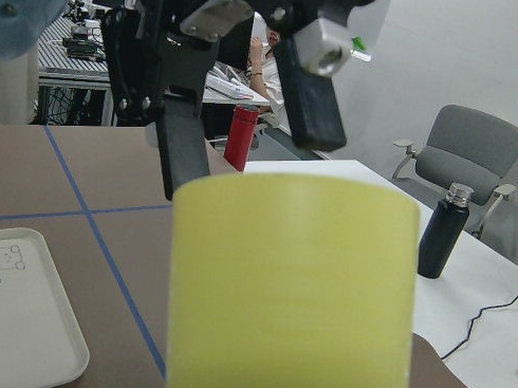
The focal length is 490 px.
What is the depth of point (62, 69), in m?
1.748
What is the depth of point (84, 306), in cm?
66.5
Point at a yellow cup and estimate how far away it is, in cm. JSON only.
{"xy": [294, 264], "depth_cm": 10.2}
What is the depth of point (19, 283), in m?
0.676
